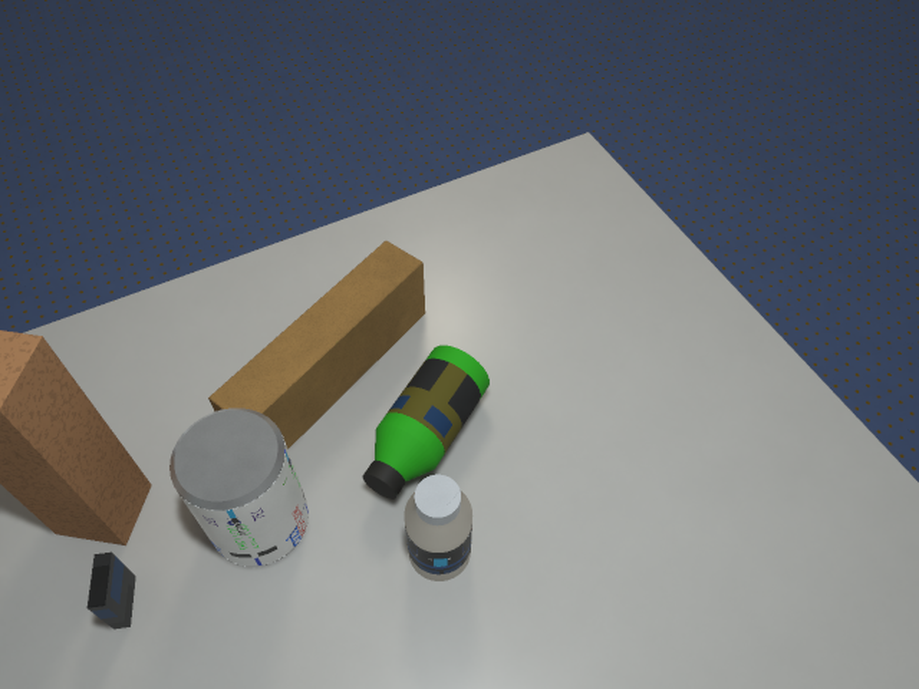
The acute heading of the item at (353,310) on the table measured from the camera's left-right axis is 52 deg.
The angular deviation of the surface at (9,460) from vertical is 0 deg.
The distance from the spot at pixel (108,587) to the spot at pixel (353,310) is 10 inches.
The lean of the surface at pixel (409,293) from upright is 0 deg.
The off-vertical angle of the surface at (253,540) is 0 deg.
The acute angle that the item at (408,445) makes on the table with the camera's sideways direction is 60 deg.
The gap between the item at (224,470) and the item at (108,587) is 2 inches.
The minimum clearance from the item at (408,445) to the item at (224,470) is 2 inches.
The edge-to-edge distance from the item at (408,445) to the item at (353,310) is 2 inches.
